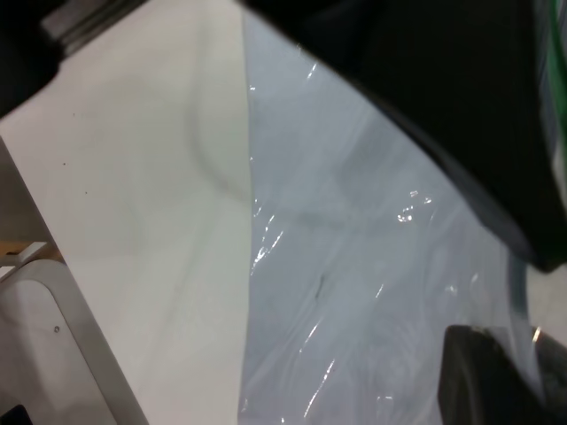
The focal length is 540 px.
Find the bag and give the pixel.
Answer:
[354, 266]

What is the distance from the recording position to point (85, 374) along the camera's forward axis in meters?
0.887

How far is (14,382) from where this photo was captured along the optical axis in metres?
0.931

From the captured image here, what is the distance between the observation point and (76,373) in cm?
89.1

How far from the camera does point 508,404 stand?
3.54 inches

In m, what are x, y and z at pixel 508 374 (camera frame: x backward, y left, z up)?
(-0.103, -0.043, -0.030)

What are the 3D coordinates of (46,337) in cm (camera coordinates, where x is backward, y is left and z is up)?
(-92.3, 39.4, -20.5)

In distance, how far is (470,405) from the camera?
9.2cm

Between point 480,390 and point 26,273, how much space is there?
970mm

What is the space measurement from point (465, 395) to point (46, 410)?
0.952m

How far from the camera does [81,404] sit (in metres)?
0.881

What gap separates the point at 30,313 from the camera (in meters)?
0.941

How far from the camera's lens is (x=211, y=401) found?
0.325 meters
